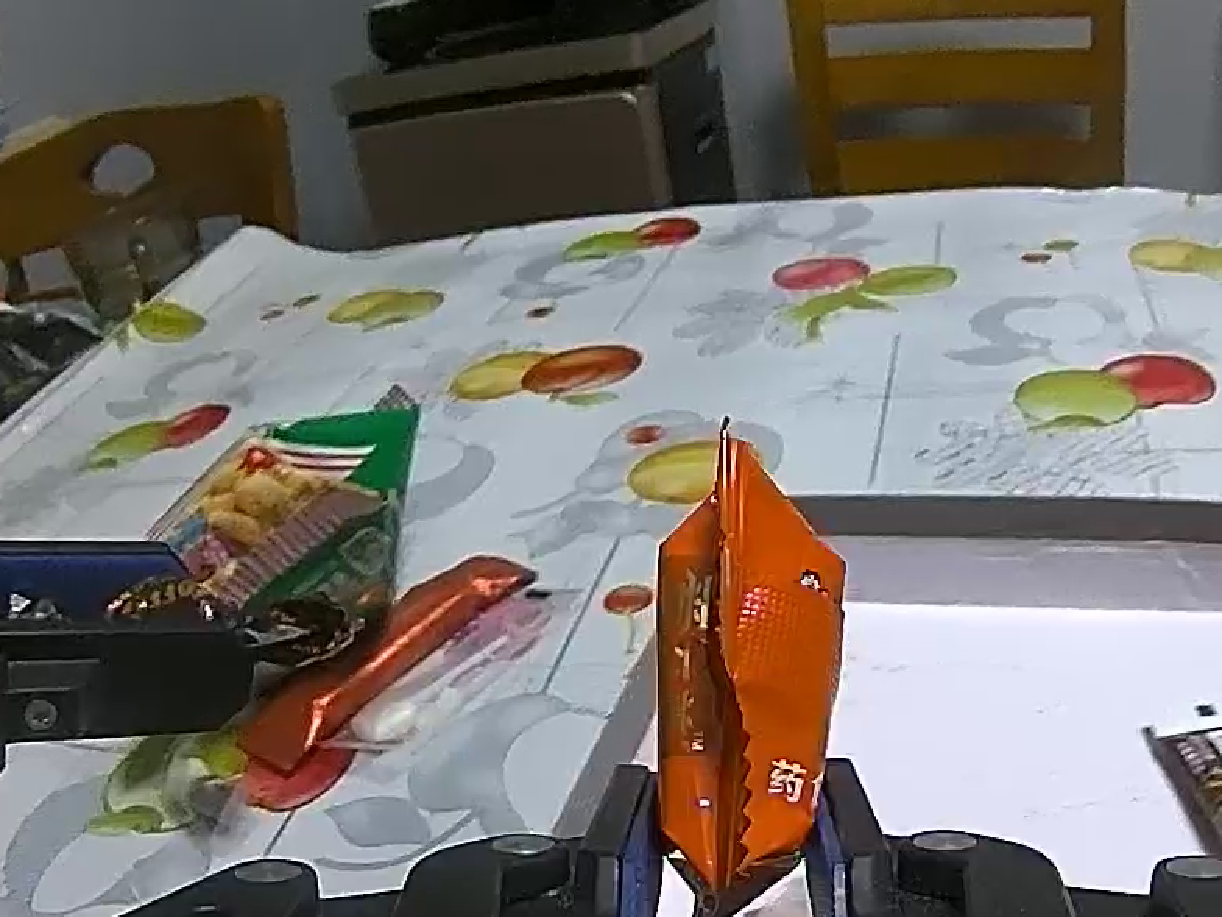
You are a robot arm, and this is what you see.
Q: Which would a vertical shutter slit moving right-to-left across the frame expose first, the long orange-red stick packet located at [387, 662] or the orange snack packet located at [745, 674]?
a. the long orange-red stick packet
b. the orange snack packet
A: b. the orange snack packet
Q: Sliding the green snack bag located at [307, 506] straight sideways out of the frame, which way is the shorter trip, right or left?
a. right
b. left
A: b. left
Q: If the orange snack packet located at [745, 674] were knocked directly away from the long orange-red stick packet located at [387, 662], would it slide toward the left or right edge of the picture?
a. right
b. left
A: a. right
